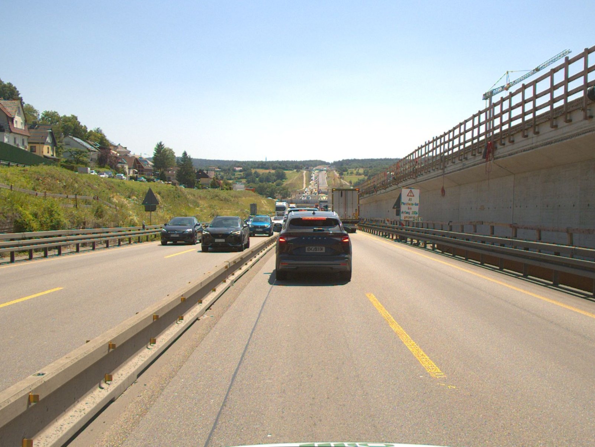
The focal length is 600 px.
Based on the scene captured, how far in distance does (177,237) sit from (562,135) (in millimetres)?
20678

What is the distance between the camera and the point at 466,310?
9.84 m

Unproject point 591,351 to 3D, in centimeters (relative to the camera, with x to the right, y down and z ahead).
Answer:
(344, 143, 695)

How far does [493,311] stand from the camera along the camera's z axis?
9.75 metres

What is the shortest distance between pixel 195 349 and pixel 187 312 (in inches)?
65.3

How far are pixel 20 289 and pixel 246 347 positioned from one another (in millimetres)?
7498

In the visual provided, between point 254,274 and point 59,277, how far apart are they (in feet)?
15.7

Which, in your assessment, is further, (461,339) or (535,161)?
(535,161)

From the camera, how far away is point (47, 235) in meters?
22.4

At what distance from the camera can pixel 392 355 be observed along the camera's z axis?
6826 millimetres

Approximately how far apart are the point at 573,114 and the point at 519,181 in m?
7.90

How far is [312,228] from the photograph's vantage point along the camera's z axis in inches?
530

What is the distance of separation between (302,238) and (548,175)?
1404 centimetres

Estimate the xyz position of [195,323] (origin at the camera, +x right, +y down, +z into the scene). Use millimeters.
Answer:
(-1473, 1364, 8691)

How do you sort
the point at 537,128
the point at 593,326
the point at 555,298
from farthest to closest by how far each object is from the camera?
1. the point at 537,128
2. the point at 555,298
3. the point at 593,326

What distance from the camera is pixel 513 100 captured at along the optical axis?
24.3 metres

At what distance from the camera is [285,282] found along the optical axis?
13.7 meters

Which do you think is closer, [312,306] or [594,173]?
[312,306]

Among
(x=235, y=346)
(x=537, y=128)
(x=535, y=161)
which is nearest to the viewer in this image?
(x=235, y=346)

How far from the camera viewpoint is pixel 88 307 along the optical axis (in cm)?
1007

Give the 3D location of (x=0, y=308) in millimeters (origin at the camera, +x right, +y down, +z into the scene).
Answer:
(-4902, 1338, 10074)

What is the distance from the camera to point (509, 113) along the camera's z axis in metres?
24.1
